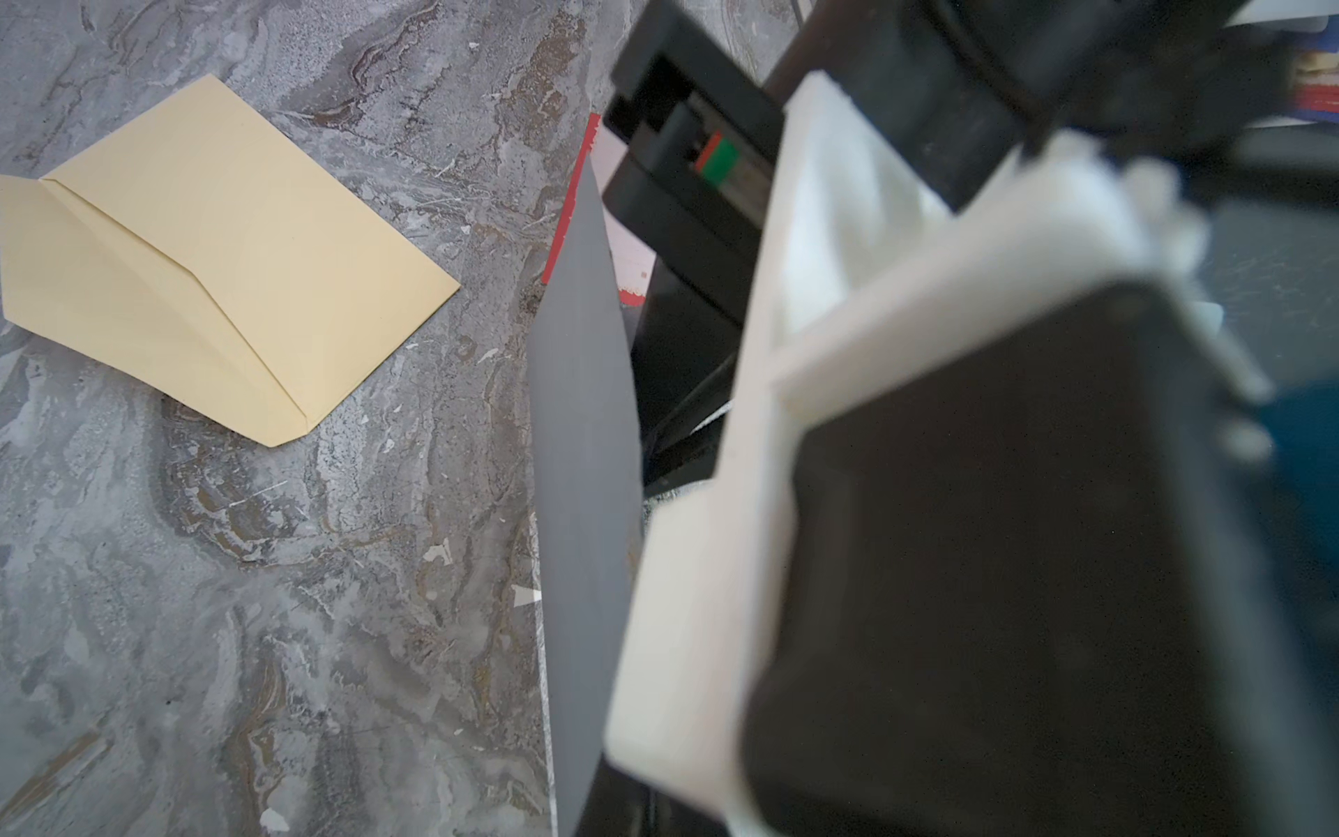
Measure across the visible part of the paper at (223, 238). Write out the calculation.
Real span ~ 15.2 cm
Opposite edges: (115, 367), (299, 149)
Apparent span = sqrt((299 - 115)**2 + (367 - 149)**2) = 285 px
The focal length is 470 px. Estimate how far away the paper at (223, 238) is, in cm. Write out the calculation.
Distance = focal length * real span / apparent span = 470 * 15.2 / 285 = 25.1 cm
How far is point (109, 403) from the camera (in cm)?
23.8
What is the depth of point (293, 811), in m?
0.199
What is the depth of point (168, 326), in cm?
24.9
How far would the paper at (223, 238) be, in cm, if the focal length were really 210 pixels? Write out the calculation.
Distance = focal length * real span / apparent span = 210 * 15.2 / 285 = 11.2 cm
